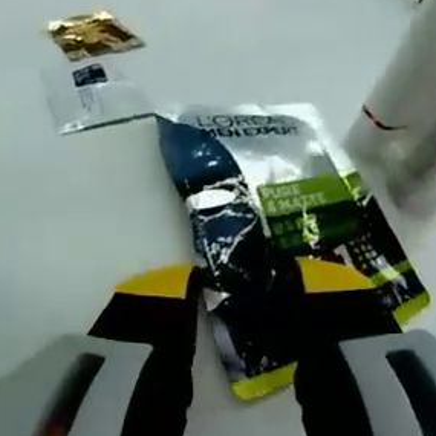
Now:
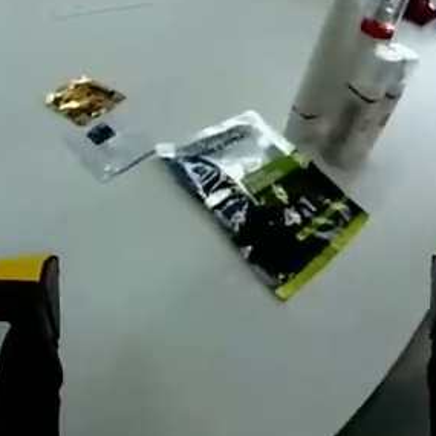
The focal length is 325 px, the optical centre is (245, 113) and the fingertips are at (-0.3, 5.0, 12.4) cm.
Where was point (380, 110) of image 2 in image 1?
out of view
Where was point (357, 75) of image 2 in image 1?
out of view
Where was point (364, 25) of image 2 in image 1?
out of view
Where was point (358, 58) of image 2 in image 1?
out of view
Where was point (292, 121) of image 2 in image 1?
[359, 129]
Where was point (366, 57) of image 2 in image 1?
out of view
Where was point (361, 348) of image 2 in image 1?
out of view
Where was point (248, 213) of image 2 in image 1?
[247, 241]
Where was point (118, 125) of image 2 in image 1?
[116, 72]
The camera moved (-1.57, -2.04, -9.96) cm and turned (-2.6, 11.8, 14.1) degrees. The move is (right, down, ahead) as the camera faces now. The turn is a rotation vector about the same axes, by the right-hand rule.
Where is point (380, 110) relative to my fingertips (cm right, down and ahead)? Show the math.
Same point in image 1: out of view, so can't triangulate
Depth ≈ 28.0 cm
Right of the camera ≈ 12.3 cm
Down from the camera ≈ -0.2 cm
Offset = (right, down, depth) − fingertips = (12.3, -0.2, 28.0) − (-0.3, 5.0, 12.4) = (12.6, -5.2, 15.6) cm
If I closed now, would that point be between the fingertips? no
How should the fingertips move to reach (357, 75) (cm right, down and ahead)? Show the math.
Same point in image 1: out of view, so can't triangulate
Depth ≈ 26.5 cm
Right of the camera ≈ 9.5 cm
Down from the camera ≈ -3.2 cm
Offset = (right, down, depth) − fingertips = (9.5, -3.2, 26.5) − (-0.3, 5.0, 12.4) = (9.8, -8.2, 14.1) cm
If I closed now, would that point be between the fingertips? no
